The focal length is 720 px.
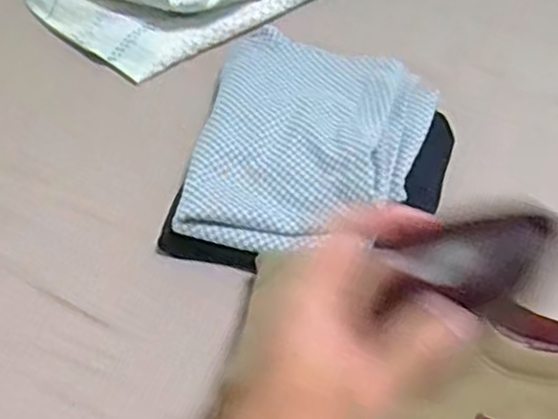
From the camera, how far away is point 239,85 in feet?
2.291

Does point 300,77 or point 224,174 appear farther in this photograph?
point 300,77

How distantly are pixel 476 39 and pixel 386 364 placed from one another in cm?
63.7

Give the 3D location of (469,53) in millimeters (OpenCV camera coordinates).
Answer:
(215, -176, 814)

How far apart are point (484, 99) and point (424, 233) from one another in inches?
20.23

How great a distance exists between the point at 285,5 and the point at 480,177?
0.293 m

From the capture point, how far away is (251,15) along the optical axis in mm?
811

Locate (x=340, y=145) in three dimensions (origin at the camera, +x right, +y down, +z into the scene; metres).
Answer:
(0.054, -0.056, 0.637)

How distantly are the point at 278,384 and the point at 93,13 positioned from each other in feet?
2.137

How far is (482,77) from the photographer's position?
78.5cm

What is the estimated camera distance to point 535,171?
0.758 meters

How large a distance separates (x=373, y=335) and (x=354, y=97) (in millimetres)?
423

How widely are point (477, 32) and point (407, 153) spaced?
0.283 metres

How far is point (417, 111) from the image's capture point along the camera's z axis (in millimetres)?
673

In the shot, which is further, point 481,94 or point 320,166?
point 481,94

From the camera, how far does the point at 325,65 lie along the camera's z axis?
28.39 inches

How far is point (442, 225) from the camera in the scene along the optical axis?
308mm

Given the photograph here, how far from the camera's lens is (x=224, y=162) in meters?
0.638

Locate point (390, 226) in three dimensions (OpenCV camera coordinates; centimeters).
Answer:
(4.8, 0.7, 31.0)

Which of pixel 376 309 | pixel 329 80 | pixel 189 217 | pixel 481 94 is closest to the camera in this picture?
pixel 376 309

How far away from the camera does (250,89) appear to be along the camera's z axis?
69.2 cm

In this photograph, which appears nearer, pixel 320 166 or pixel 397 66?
pixel 320 166

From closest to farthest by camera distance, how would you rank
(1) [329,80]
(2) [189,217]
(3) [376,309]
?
(3) [376,309]
(2) [189,217]
(1) [329,80]
